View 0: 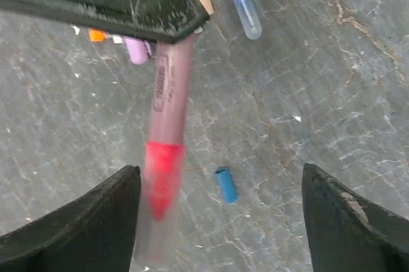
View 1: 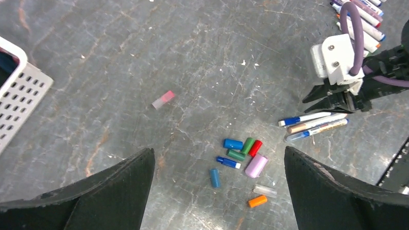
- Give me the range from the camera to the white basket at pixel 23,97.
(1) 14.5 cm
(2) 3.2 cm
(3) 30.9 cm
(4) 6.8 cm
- 3
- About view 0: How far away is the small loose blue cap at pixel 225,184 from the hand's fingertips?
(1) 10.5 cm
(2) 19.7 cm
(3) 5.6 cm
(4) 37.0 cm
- 2
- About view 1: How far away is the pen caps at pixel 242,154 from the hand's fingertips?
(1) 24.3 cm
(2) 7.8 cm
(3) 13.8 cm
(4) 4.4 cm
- 1
